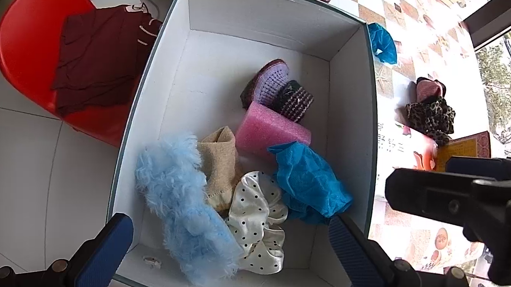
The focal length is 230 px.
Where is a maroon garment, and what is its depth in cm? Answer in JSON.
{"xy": [99, 60], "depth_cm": 51.0}
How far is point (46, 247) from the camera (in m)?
0.71
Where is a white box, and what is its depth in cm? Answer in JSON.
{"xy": [351, 133], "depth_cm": 22.0}
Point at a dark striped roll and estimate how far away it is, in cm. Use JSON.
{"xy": [295, 100], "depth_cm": 22.3}
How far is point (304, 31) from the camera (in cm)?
24.9
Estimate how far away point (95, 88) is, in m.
0.51
